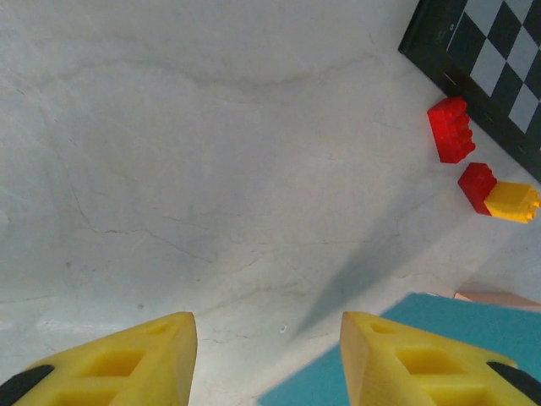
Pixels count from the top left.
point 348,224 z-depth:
0.330 metres
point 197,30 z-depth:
0.236 metres
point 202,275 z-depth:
0.272 metres
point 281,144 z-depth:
0.282 metres
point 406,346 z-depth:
0.071 metres
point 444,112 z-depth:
0.337 metres
